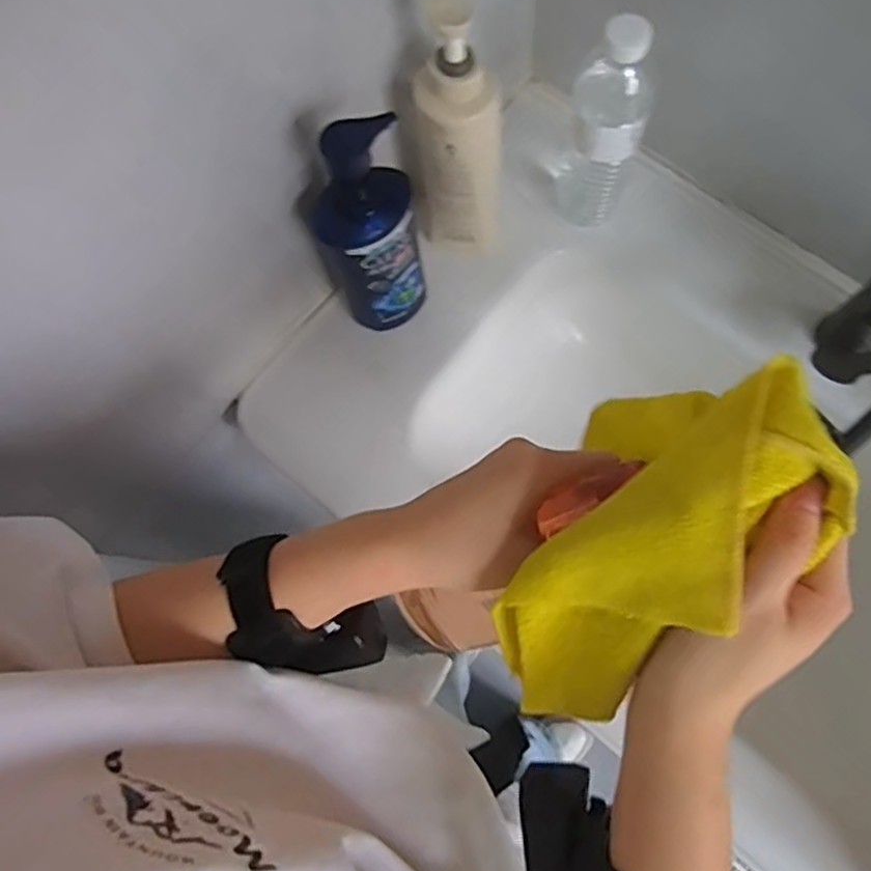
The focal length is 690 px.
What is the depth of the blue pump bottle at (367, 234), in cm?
55.7
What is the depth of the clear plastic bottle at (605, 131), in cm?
57.3
